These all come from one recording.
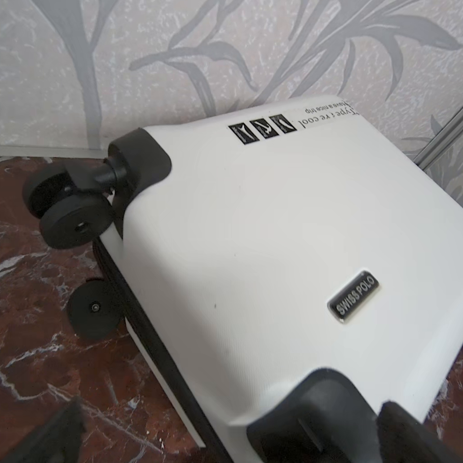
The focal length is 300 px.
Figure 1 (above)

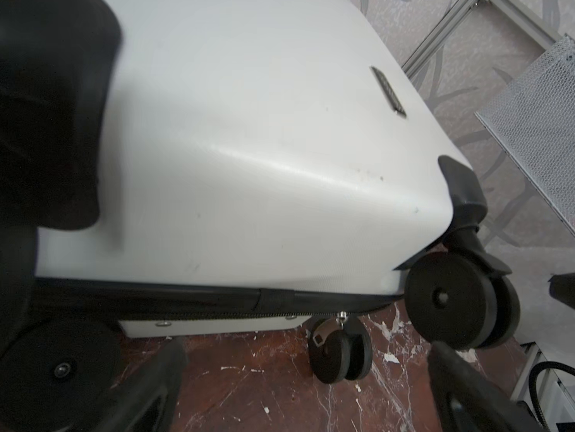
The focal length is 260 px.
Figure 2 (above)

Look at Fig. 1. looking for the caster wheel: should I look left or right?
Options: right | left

left

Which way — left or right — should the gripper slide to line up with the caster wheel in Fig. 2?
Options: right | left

right

